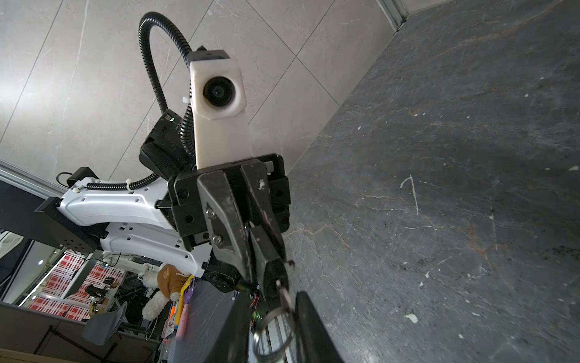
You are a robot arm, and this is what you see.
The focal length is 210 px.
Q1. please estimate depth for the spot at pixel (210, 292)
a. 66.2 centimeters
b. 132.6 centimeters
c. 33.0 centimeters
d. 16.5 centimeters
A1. a

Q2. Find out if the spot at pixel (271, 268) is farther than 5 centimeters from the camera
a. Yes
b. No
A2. a

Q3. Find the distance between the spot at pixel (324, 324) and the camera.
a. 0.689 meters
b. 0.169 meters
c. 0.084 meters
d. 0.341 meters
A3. d

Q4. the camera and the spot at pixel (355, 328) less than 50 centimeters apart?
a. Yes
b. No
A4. a

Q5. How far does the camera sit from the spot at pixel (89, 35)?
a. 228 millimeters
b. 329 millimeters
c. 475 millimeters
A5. c

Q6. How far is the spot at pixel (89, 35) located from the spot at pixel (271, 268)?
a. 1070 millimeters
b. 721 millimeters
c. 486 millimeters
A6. b

